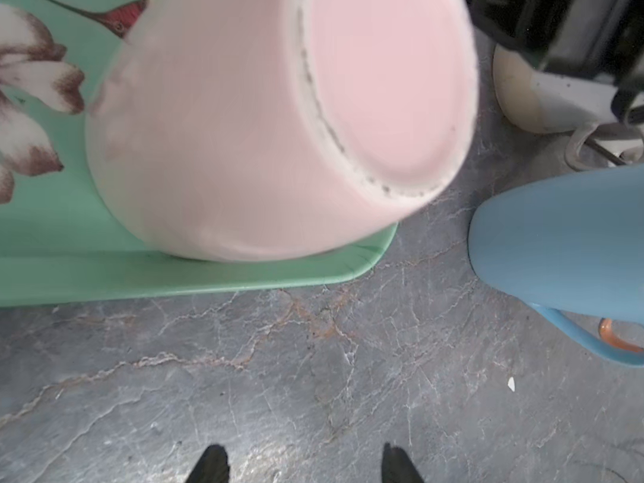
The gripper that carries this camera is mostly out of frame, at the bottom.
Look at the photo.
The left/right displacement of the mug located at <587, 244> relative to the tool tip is 14.6 centimeters right.
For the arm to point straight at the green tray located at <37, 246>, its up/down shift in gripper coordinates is 2.8 centimeters up.
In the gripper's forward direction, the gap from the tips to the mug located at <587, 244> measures 11.9 centimeters.
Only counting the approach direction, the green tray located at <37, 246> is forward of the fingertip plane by 5.1 centimeters.
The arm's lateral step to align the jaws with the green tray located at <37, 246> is 8.5 centimeters left.
